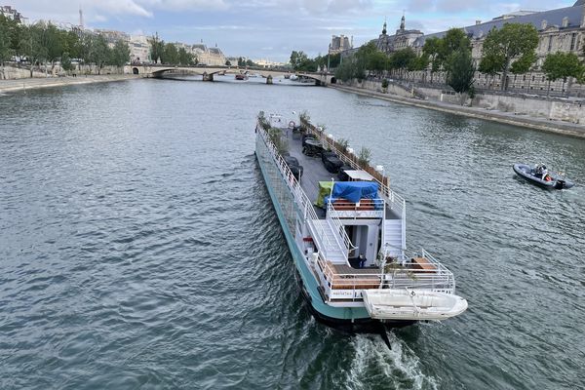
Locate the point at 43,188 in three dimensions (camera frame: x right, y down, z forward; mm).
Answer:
(-20537, -522, 38031)

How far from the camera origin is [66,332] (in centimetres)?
1953

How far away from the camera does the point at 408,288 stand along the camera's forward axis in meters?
19.4

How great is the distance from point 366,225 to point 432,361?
721 cm

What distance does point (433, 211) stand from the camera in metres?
38.3

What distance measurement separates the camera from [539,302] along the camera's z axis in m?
24.1

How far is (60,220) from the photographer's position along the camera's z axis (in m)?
31.5

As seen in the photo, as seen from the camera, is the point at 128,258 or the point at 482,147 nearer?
the point at 128,258

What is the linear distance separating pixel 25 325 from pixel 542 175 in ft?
155

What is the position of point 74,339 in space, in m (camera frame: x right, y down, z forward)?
(-9.03, 6.00, 19.11)

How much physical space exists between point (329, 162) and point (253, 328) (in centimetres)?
1751

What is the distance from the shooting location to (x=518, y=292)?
25094 millimetres

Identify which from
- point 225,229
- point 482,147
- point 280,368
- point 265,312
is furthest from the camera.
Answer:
point 482,147

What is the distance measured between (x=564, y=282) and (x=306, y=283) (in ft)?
52.1

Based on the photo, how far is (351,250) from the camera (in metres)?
21.6

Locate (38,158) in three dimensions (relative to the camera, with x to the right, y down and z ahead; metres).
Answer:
(-26.38, -3.80, 47.91)

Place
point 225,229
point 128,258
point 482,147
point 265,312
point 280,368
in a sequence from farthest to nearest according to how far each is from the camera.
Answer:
point 482,147, point 225,229, point 128,258, point 265,312, point 280,368

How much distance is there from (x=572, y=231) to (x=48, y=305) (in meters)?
35.6

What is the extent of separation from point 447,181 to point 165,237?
30.8 metres

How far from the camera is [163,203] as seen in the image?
36.6 metres

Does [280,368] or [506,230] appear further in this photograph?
[506,230]

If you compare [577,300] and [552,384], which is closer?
[552,384]

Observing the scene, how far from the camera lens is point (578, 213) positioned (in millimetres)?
40219
